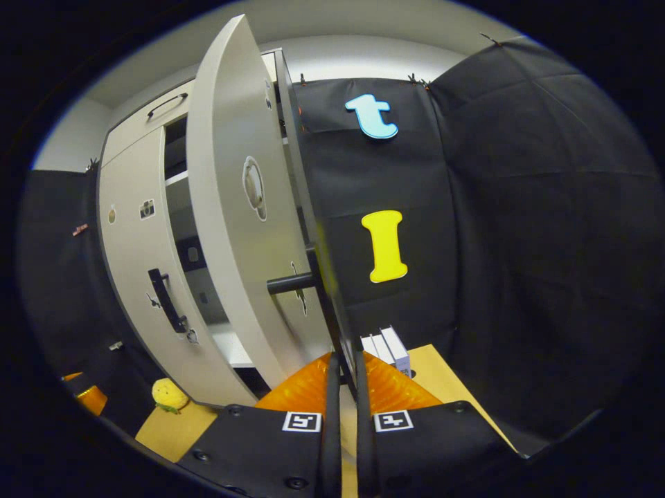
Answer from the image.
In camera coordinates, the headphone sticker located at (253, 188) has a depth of 0.150 meters.
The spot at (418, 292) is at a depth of 0.873 meters.
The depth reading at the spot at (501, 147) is 0.523 meters.
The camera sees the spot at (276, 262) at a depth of 0.170 meters.
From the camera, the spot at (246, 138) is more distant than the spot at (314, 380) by 0.047 meters.
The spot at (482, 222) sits 0.707 meters from the camera.
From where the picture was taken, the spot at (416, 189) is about 0.802 meters away.
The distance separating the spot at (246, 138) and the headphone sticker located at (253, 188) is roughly 0.049 meters.
